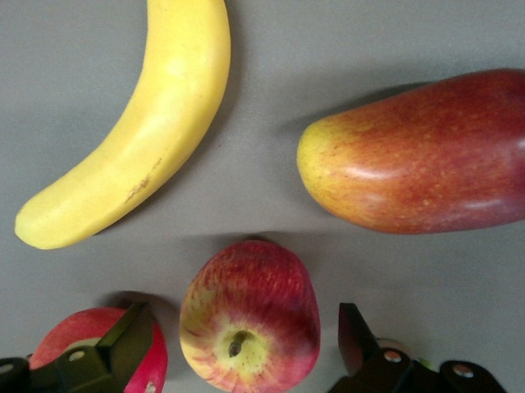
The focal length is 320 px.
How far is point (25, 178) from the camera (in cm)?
20.7
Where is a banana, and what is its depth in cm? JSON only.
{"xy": [170, 110], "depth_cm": 14.2}
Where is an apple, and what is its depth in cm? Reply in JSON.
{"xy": [250, 331], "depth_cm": 13.9}
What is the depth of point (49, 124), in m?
0.194
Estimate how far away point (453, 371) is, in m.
0.096
